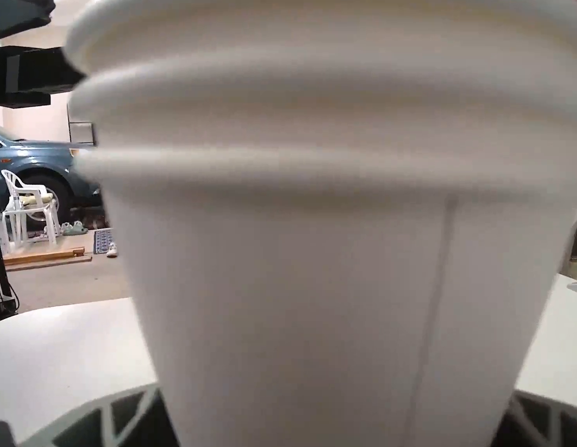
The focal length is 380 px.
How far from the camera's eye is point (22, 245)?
4032 mm

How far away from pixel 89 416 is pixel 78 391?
4.71 inches

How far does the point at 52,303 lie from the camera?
2479 millimetres

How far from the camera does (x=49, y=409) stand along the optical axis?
0.526ft

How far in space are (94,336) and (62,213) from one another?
5.691 m

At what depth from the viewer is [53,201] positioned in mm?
4488

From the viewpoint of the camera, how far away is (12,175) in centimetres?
429.1

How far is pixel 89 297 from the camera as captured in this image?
2578mm

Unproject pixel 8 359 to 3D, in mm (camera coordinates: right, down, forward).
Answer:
(-162, 74, 201)

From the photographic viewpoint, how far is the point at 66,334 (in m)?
0.232

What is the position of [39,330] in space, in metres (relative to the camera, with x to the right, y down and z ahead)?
(-0.163, 0.066, 0.237)

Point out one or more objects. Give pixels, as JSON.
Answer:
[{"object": "cups", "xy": [321, 329]}]

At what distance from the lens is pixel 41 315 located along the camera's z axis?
0.260 meters
